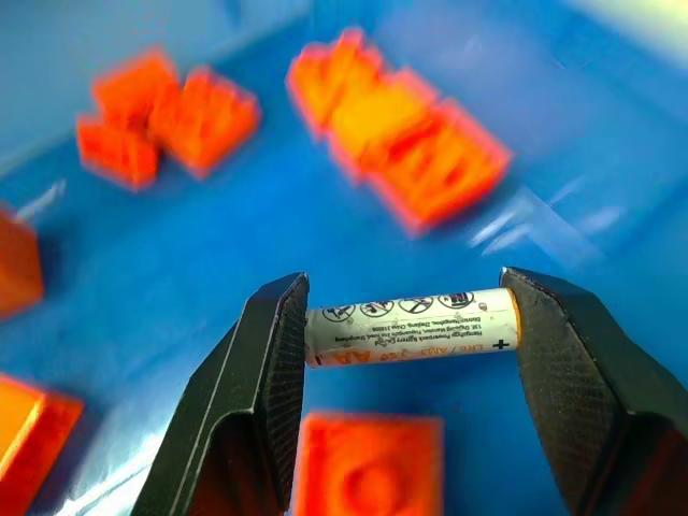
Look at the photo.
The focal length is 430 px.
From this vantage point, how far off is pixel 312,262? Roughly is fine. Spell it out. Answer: Six inches
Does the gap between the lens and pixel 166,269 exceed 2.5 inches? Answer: Yes
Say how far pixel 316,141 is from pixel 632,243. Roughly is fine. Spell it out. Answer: Four inches
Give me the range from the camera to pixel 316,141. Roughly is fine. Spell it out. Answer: Six inches
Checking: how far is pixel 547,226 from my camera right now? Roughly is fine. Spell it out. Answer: Five inches
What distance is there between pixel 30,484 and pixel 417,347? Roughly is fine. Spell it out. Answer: Four inches
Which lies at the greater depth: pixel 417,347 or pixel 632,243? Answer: Pixel 632,243
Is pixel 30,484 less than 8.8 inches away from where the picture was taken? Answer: Yes
